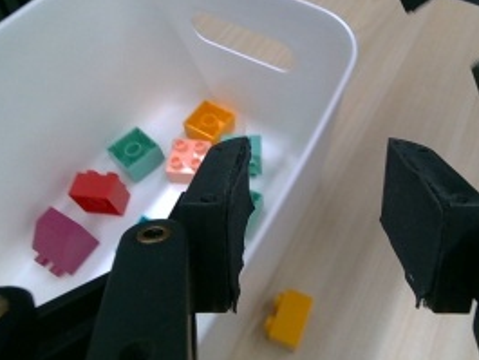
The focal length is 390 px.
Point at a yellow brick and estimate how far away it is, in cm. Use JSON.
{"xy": [290, 317], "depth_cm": 24.6}
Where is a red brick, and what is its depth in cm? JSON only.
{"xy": [100, 190], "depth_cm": 28.2}
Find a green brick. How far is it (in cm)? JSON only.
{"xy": [136, 152], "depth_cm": 31.7}
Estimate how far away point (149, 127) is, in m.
0.346
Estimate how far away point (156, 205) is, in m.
0.312
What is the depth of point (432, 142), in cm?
36.0
